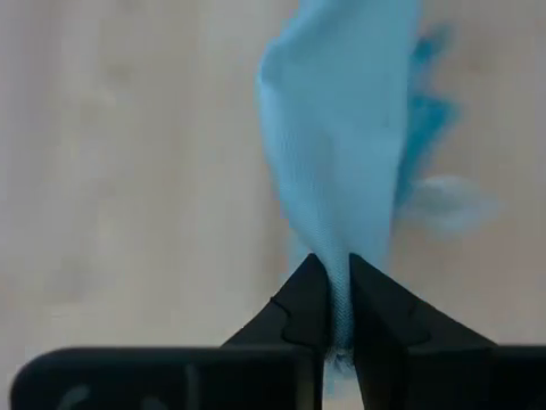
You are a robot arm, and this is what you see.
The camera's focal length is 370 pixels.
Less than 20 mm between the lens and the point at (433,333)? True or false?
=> False
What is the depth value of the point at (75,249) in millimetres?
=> 252 mm
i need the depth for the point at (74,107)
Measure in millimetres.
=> 257 mm
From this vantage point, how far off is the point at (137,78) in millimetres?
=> 253 mm
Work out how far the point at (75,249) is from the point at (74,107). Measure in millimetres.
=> 95 mm
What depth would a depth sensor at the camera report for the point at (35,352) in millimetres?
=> 251 mm
